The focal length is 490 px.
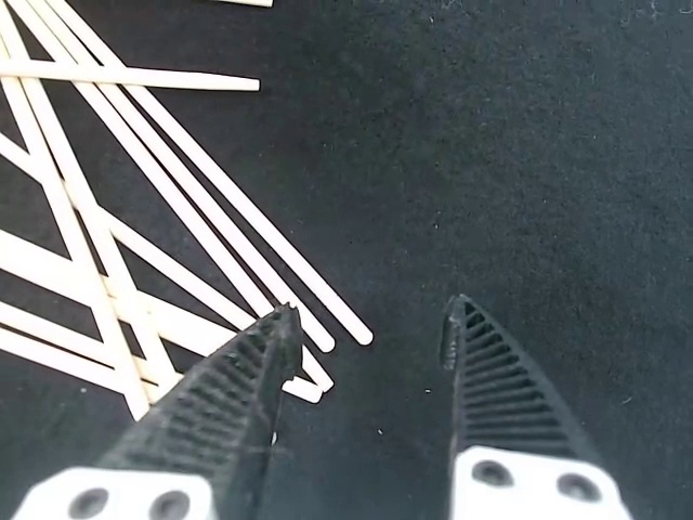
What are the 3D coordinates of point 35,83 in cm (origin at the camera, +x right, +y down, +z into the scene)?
(-11.9, -6.5, 17.9)

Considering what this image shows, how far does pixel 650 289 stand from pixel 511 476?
167mm

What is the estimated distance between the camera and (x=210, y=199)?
0.182m

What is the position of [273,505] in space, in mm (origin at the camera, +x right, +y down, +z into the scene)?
(-28, 80, 160)

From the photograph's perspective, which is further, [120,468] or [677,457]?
[677,457]

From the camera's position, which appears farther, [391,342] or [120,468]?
[391,342]

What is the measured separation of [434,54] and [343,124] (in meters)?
0.057

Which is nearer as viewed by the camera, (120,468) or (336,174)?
(120,468)

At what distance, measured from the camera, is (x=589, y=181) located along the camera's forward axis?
21.8 cm

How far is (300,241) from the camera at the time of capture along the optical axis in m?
0.185

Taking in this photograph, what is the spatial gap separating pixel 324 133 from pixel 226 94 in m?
0.041

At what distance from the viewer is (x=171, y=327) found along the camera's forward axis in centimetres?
16.8

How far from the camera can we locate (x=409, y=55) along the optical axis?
0.711 feet

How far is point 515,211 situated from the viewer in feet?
0.678

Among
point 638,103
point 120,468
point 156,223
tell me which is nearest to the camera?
point 120,468

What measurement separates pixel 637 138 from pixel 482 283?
11.0 centimetres

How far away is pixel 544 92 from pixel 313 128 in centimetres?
11.0

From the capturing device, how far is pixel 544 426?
90 millimetres

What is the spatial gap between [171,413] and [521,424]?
6.6 cm

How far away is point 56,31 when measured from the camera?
0.186 m

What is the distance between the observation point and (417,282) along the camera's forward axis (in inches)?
7.47

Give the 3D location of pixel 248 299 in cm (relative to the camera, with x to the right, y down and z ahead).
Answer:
(-4.0, 1.4, 17.5)

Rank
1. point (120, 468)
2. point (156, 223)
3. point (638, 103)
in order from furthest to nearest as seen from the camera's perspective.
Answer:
point (638, 103)
point (156, 223)
point (120, 468)
